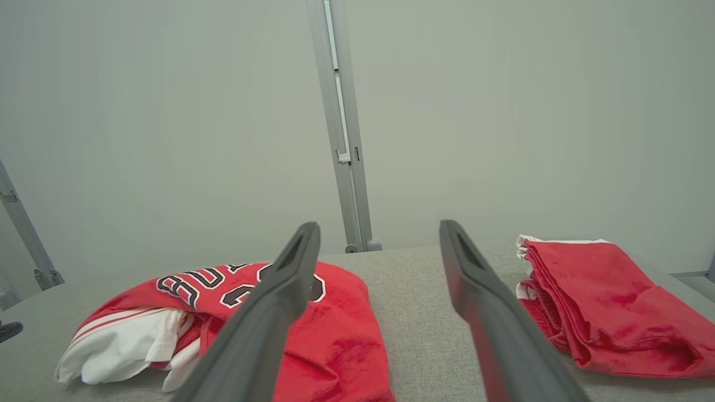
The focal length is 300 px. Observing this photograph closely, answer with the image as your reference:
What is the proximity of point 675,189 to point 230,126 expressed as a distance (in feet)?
3.326

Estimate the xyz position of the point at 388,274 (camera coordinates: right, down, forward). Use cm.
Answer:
(4.3, 10.3, 41.6)

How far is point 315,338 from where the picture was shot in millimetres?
260

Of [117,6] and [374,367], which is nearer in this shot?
[374,367]

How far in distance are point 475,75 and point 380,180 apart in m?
0.297

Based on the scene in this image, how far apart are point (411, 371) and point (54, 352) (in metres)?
0.412

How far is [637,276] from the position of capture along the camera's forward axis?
31.2 centimetres

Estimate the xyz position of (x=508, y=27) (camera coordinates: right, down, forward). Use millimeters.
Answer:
(302, -347, 587)

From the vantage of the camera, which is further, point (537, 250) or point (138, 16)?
point (138, 16)

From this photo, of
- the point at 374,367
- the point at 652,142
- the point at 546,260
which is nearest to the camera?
the point at 374,367

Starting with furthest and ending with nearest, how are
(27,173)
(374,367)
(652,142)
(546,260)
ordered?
1. (27,173)
2. (652,142)
3. (546,260)
4. (374,367)

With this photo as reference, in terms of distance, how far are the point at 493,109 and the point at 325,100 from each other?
359mm

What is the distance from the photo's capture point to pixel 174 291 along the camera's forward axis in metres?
0.293

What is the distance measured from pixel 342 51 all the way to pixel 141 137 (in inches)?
20.02

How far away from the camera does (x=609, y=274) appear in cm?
30.7

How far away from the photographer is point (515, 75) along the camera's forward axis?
607 millimetres

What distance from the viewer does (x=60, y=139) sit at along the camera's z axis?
0.730 metres

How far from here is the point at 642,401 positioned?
0.212 m

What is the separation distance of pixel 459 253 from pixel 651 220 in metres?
0.858

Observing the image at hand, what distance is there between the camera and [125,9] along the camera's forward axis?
641 mm

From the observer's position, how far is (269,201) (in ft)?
2.374

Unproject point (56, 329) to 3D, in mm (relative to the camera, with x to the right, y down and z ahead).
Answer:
(-393, 168, 381)

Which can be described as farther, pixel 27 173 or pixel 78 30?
pixel 27 173
